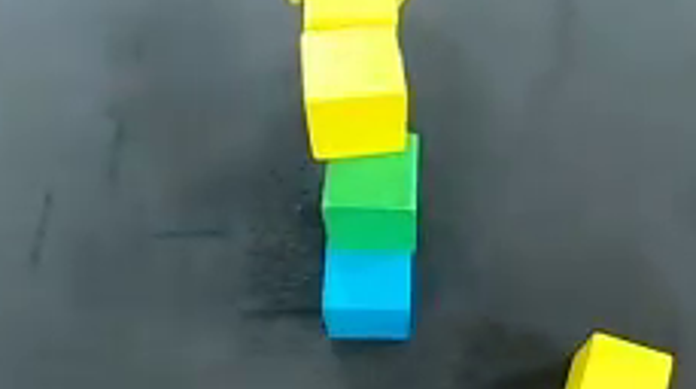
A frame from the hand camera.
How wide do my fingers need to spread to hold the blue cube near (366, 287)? 0.030 meters
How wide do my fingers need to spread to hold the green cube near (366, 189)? 0.030 meters
